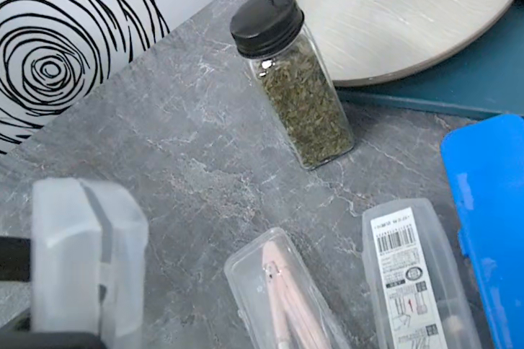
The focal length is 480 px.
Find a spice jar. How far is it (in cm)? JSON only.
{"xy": [269, 33], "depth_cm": 27.0}
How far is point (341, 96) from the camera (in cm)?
36.3
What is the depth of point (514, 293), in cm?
22.8
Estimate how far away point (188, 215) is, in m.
0.368
